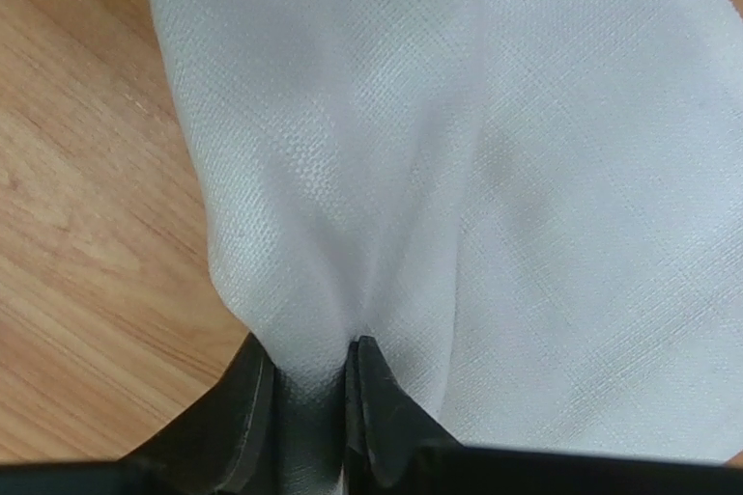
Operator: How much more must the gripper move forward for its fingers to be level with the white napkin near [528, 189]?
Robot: 30 millimetres
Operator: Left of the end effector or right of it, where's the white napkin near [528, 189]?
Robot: Right
